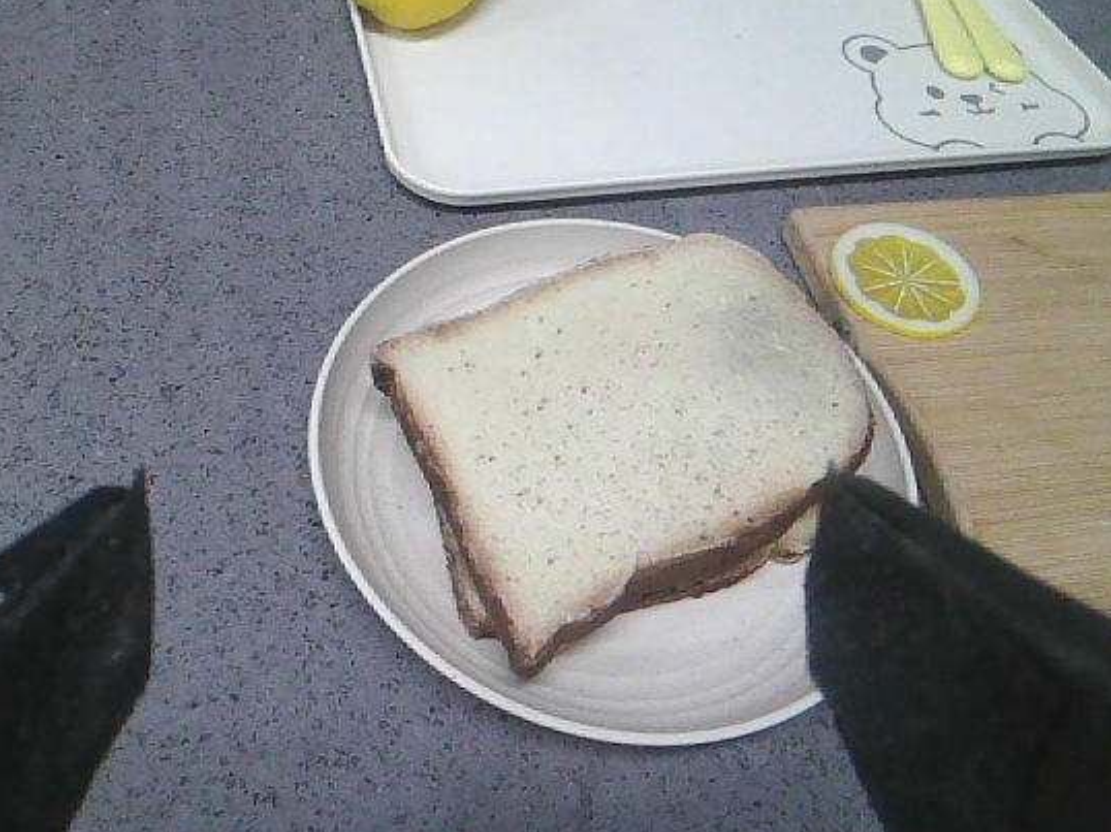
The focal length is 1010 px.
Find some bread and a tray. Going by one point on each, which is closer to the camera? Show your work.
Bread: pixel (624, 428), depth: about 30.6 cm
Tray: pixel (692, 29), depth: about 53.6 cm
Depths: 30.6 < 53.6
Closer to the camera: bread
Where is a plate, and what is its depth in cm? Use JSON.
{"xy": [703, 669], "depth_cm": 30.6}
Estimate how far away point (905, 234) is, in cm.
42.0
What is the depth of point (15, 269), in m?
0.385
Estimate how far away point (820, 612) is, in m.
0.102
